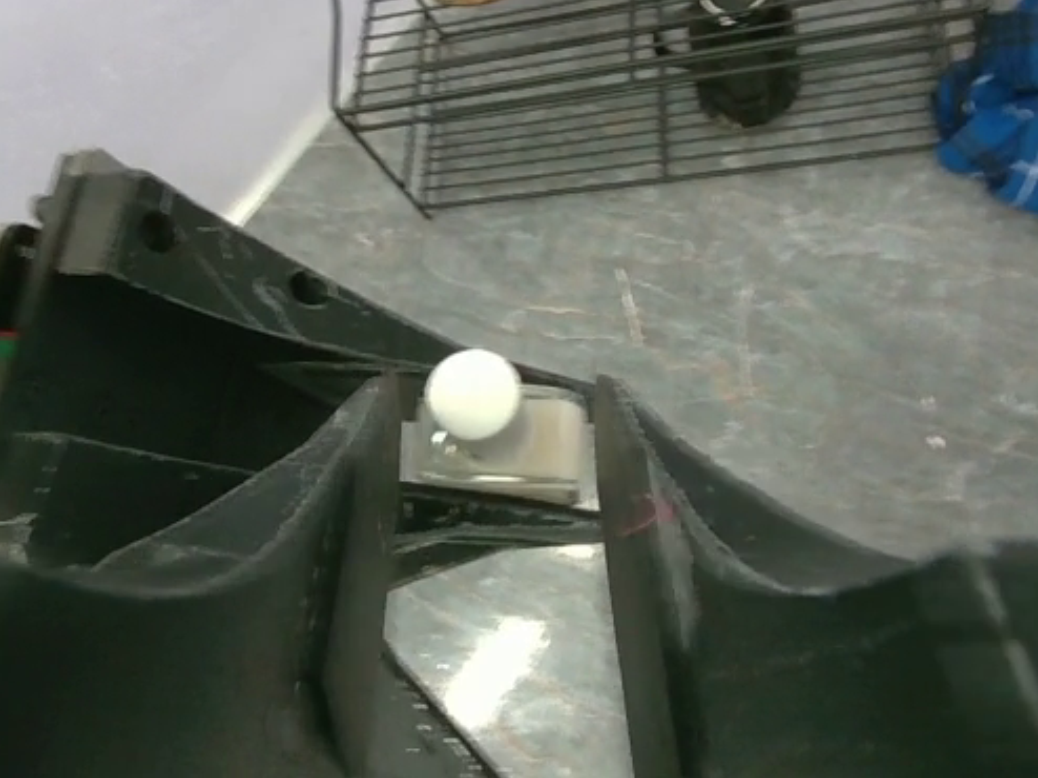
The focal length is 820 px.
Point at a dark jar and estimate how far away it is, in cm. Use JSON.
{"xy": [744, 34], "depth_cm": 57.9}
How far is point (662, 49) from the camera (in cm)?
70.8
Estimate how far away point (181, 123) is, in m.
0.78
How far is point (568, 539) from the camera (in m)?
0.18
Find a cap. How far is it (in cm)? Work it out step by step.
Location: (473, 392)
Edges: (473, 350), (473, 440)
Apparent size = 440 - 350 = 90 px
Physical size: about 1.6 cm
Distance from the camera = focal length * physical size / apparent size = 820 * 1.6 / 90 = 14.6 cm
